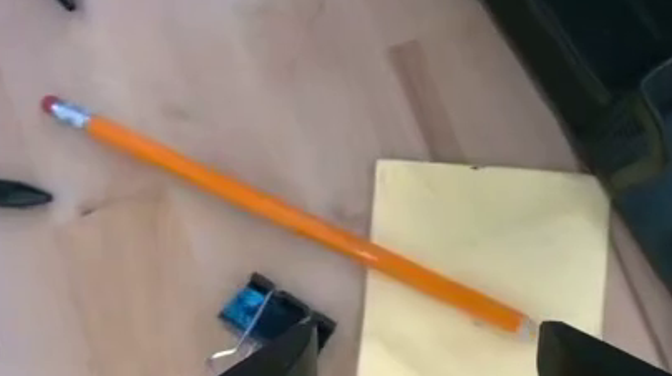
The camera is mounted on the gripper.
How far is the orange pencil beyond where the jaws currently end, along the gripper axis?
5.8 cm.

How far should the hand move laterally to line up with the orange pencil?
Right 2.4 cm.

